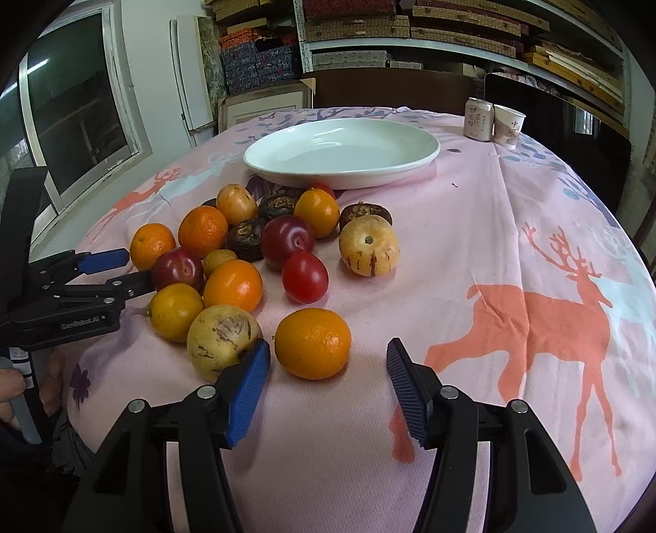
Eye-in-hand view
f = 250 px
> Please report how much more distance separates the camera from the empty white oval plate at x=340, y=154 than from the spot at x=407, y=168.
Something like 10.8 cm.
> When you look at this photo, can you tell me which of the two, the small orange at x=312, y=343 or the paper cup at x=508, y=125, is positioned farther away from the camera that took it?
The paper cup sits farther back.
> What distance is there between the tablecloth at x=512, y=246 and the paper cup at x=508, y=125?
Straight line: 37.6 cm.
> Tell me the distance from the camera to the can at x=479, y=119.
36.3 cm or so.
> What's the camera's distance to the tablecloth at x=512, y=246?
Close to 17.3 cm.
